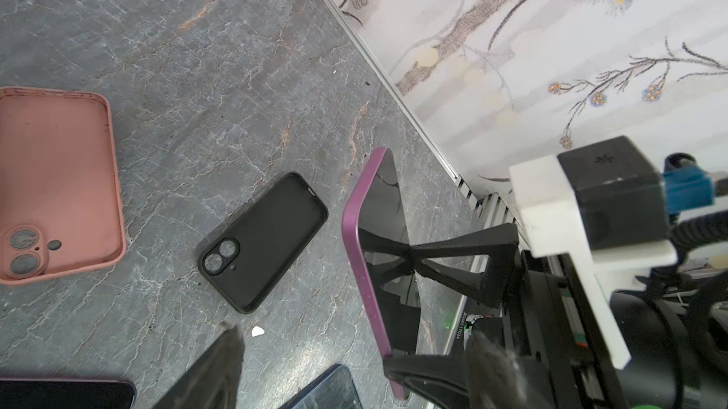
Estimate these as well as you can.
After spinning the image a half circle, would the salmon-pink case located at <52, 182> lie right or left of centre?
Right.

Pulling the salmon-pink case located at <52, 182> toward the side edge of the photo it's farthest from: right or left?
Right.

